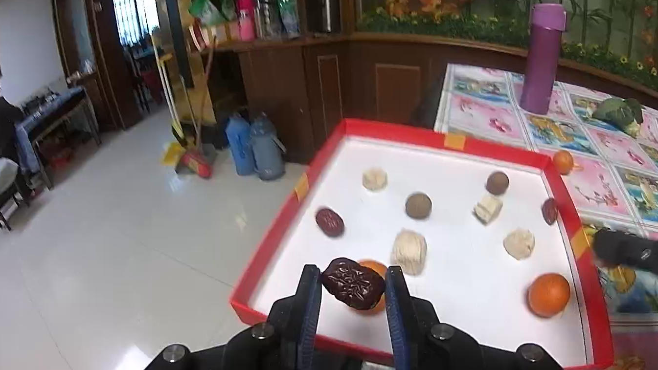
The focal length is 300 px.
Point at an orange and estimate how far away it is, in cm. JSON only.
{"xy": [550, 292], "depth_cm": 16.7}
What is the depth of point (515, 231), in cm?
22.8
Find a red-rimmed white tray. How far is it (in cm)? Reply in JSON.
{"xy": [476, 287], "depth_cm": 20.4}
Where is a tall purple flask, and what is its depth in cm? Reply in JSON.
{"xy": [550, 18], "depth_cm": 37.1}
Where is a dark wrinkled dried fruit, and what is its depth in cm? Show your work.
Position in the image: (349, 280)
Endpoints: (325, 270), (380, 297)
Apparent size = sqrt((380 - 325)**2 + (297 - 270)**2) = 61 px
Actual size ~ 2.5 cm
Depth = focal length * actual size / apparent size = 300 * 2.5 / 61 = 12.3 cm
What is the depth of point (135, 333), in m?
0.912
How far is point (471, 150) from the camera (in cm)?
33.4
